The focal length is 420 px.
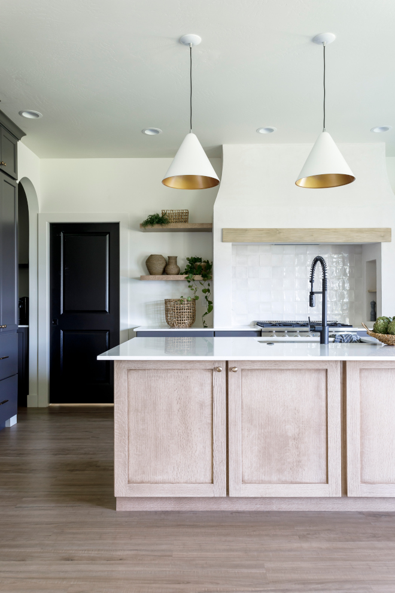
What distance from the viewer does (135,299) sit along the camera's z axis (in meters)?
4.76

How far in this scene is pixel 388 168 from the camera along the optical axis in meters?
4.69

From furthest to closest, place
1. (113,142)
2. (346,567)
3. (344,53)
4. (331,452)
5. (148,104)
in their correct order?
(113,142), (148,104), (344,53), (331,452), (346,567)

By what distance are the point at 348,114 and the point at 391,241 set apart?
4.53 feet

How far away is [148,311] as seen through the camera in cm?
475

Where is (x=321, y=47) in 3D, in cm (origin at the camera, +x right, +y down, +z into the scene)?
(79, -158, 265)

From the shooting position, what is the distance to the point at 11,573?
5.68 ft

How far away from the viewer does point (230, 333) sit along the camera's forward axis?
4.17m

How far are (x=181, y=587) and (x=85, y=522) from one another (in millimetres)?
719

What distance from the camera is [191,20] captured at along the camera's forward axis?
239 centimetres

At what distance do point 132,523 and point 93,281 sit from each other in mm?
3060

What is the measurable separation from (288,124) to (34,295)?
3.23m

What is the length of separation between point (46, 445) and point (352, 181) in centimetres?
298

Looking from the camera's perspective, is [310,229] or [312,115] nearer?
[312,115]

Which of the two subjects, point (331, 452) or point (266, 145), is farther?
point (266, 145)

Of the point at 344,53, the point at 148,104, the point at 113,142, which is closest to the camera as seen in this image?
the point at 344,53

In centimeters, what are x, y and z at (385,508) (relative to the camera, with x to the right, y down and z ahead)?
(102, 115, 226)

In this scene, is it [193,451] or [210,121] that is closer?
[193,451]

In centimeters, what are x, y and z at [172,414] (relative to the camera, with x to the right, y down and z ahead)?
(-14, 63, 222)

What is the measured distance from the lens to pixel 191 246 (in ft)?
15.6

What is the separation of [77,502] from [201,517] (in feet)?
2.37

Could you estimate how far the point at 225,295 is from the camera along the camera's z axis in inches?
169

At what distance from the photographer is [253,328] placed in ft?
13.8
